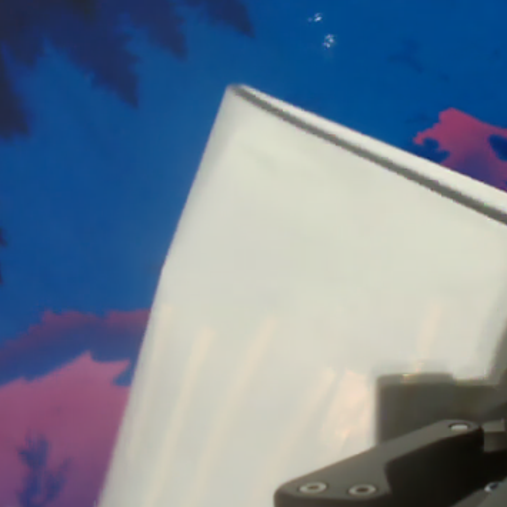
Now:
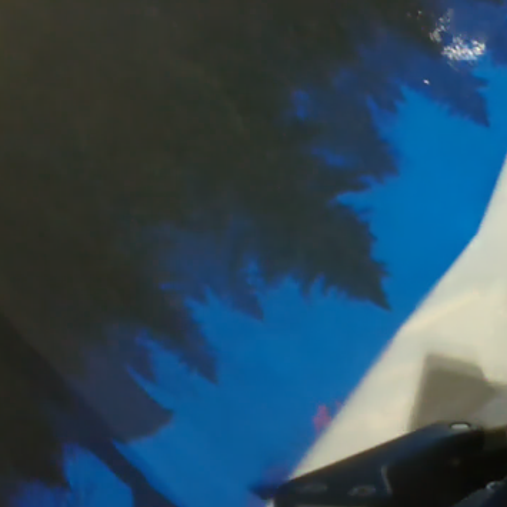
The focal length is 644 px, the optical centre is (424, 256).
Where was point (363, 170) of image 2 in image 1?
out of view
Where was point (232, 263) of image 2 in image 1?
out of view
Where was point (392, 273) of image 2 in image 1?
[7, 244]
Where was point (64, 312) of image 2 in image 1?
out of view
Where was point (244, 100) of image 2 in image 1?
out of view
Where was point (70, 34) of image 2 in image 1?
out of view
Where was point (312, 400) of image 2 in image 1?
out of view
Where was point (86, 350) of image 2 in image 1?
out of view
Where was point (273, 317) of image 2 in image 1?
out of view
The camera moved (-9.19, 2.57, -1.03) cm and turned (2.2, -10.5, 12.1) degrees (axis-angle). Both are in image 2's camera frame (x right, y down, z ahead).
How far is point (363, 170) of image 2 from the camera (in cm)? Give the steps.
Match in image 1: out of view, so can't triangulate
Depth: about 26.8 cm
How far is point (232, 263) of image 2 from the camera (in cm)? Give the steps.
Match in image 1: out of view, so can't triangulate
Depth: about 28.6 cm
